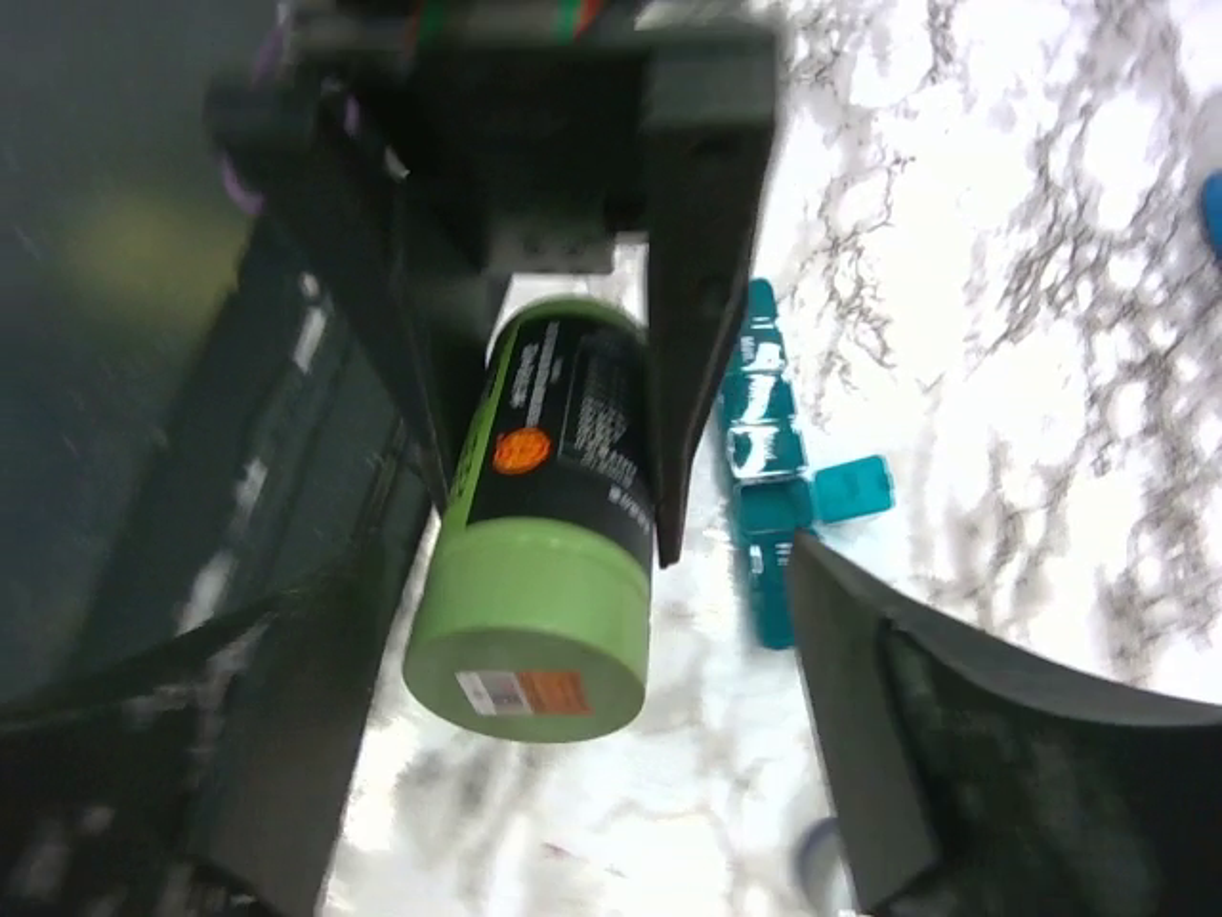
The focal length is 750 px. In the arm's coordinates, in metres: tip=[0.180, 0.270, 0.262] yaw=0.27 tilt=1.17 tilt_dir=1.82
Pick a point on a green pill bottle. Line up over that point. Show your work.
Green pill bottle: at (527, 644)
Where the gripper would land: (585, 561)
Gap right in the picture ≈ -0.011 m
Gap up in the picture ≈ -0.017 m
Picture right, in the arm's axes = (cos(yaw), sin(yaw)) = (cos(0.27), sin(0.27)) = (0.964, 0.267)
Picture up, in the arm's axes = (-sin(yaw), cos(yaw)) = (-0.267, 0.964)
Move = gap right × picture right + gap up × picture up = -0.011 × (0.964, 0.267) + (-0.017) × (-0.267, 0.964) = (-0.006, -0.019) m
Target = tip + move = (0.180, 0.270) + (-0.006, -0.019) = (0.174, 0.251) m
Distance to move = √((-0.006)² + (-0.019)²) = 0.01992 m
Lined up to begin with (within 0.02 m)? 0.01992 < 0.02, so yes
